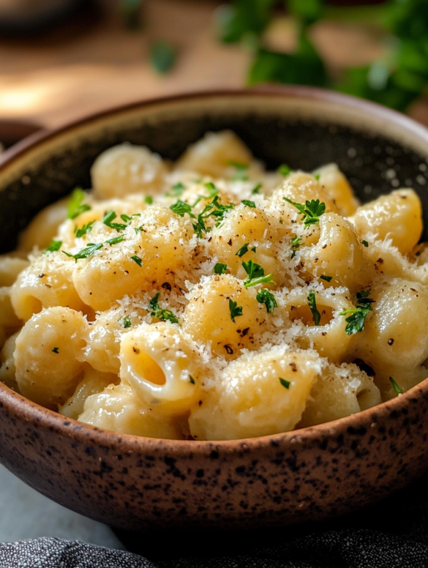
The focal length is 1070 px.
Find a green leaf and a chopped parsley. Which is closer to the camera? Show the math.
Green leaf: pixel (289, 66), depth ≈ 50.4 cm
Chopped parsley: pixel (358, 313), depth ≈ 30.8 cm
Compare the depths: 30.8 < 50.4
Closer to the camera: chopped parsley
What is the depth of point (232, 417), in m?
0.294
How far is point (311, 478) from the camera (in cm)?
28.7
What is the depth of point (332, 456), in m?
0.286
